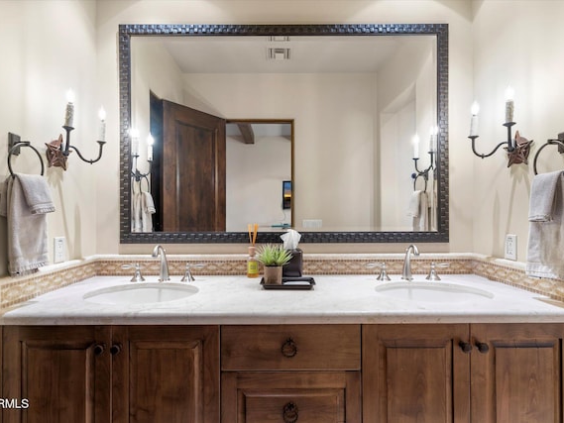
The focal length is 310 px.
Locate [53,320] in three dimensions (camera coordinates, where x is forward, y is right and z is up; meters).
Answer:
(1.05, -0.80, -0.38)

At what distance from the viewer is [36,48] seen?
4.23 ft

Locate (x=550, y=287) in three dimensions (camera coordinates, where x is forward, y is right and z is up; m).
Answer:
(1.26, 1.07, -0.30)

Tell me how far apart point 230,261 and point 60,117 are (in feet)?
3.54

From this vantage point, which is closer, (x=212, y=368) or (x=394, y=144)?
(x=212, y=368)

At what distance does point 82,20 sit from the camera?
160 cm

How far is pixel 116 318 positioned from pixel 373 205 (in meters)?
1.35

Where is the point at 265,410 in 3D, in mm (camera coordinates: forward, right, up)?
(1112, -62, -718)

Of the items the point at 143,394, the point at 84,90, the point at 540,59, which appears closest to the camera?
the point at 143,394

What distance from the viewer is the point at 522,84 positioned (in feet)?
4.65

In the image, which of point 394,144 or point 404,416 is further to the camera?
point 394,144

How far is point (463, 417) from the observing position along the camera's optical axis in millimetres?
1115

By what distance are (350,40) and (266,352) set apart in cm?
166

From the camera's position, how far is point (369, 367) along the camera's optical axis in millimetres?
1115

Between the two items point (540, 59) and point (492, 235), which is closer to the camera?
point (540, 59)

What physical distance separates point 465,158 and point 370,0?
1.04 m

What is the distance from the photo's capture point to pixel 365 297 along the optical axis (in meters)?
1.29

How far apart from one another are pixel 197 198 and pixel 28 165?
76cm

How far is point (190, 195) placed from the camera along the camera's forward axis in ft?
5.72

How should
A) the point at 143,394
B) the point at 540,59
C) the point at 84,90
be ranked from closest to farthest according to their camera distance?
the point at 143,394 → the point at 540,59 → the point at 84,90

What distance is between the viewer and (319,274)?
1706 millimetres

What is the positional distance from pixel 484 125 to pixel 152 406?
2.01m

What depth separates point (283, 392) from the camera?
1111 millimetres
